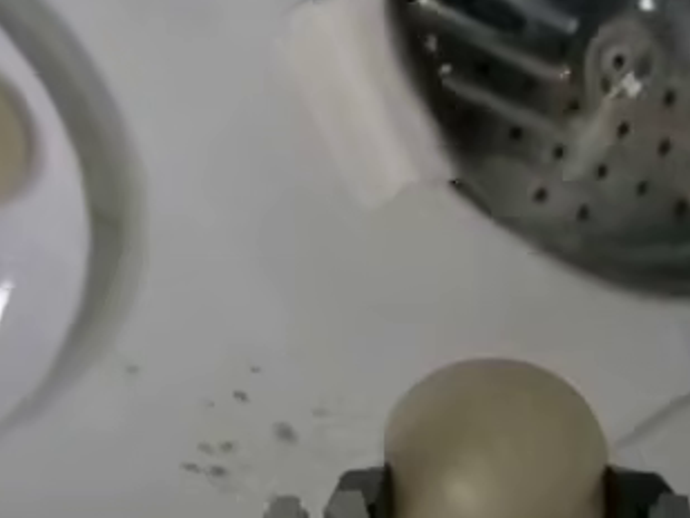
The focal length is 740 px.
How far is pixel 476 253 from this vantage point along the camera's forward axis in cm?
52.5

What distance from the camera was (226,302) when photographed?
0.527 meters

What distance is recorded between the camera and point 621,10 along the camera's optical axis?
0.347m

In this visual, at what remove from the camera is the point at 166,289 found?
20.58 inches

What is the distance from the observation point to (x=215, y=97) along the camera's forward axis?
19.24 inches

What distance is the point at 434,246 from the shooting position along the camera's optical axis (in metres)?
0.523

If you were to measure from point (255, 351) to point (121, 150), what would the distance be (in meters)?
0.158

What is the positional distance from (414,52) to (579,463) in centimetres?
21.3

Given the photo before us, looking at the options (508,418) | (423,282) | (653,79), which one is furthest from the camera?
(423,282)

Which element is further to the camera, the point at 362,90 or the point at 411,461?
the point at 362,90

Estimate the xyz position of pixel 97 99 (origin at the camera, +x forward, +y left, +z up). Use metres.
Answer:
(0.488, 0.148, 0.096)

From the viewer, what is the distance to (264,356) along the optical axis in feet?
1.770

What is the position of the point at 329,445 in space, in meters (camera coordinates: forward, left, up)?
(0.563, 0.011, -0.142)

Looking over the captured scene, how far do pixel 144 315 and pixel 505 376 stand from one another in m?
0.351

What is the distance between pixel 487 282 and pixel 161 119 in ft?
0.795

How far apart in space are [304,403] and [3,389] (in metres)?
0.201

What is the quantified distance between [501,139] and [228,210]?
21.2 centimetres

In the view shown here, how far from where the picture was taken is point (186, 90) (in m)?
0.488

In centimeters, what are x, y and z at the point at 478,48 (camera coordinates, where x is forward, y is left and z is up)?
(35.3, -6.4, 9.9)

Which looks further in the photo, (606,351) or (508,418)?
(606,351)

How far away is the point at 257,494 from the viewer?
57.1cm

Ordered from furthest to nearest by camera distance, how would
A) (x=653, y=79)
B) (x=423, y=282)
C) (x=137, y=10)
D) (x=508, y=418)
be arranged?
1. (x=423, y=282)
2. (x=137, y=10)
3. (x=653, y=79)
4. (x=508, y=418)

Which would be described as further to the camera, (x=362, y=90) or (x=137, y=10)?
(x=137, y=10)
